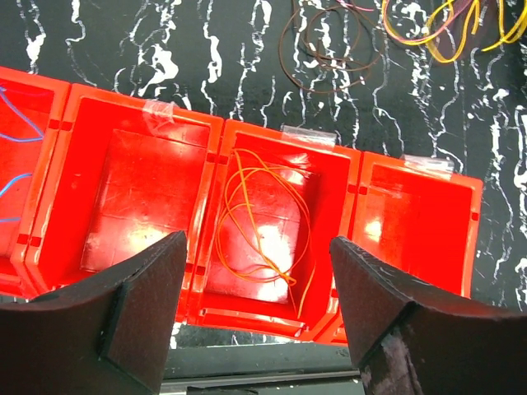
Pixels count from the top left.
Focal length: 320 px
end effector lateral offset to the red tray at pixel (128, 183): left: 13.4 cm
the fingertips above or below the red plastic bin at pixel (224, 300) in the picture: above
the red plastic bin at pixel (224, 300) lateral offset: left: 3.6 cm
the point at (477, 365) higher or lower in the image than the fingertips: lower
